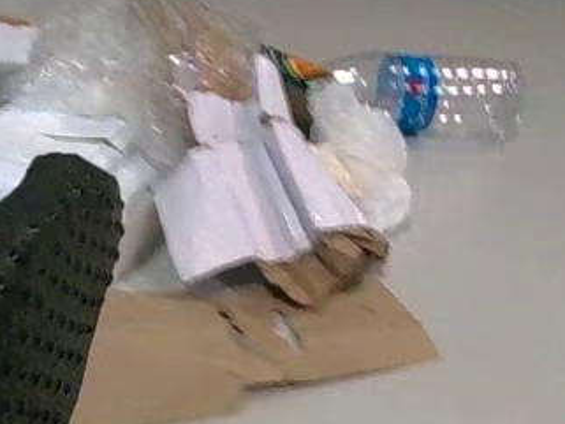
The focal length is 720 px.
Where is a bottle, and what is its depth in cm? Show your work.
Pixel: (439, 97)
Endpoints: (420, 134), (428, 55)
Span in pixels = √((428 − 420)² + (134 − 55)²) = 79 px
Physical span ≈ 4.9 cm
Depth = focal length × physical span ÷ span in pixels = 720 × 4.9 ÷ 79 = 44.7 cm
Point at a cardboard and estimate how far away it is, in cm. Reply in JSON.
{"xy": [173, 358], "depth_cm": 23.5}
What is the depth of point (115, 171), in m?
0.295
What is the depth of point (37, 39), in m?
0.358
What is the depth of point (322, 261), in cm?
27.7
